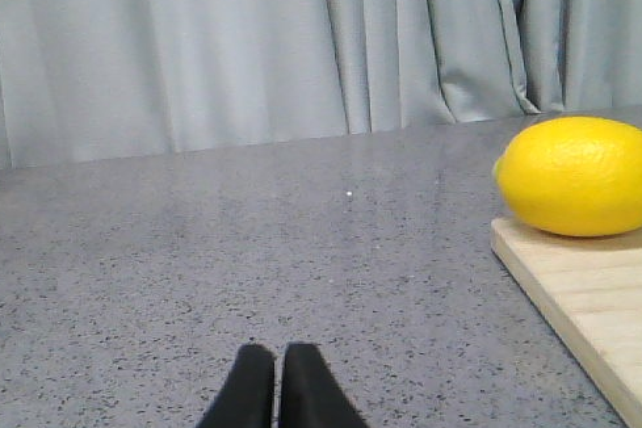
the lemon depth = 32.2 cm.
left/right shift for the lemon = 15.6 cm right.
